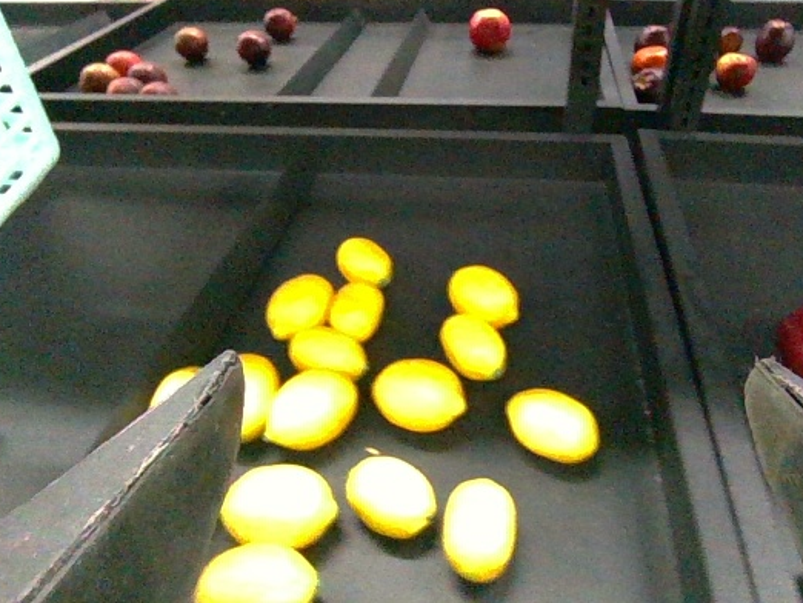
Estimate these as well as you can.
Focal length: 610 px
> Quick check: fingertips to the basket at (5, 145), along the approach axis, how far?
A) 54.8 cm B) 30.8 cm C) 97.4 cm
B
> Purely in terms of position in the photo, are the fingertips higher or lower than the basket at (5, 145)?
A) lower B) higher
A
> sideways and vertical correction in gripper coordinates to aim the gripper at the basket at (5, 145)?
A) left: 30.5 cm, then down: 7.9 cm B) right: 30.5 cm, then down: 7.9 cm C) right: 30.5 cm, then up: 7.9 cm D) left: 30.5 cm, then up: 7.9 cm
A
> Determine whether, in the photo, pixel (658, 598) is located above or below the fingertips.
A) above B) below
B
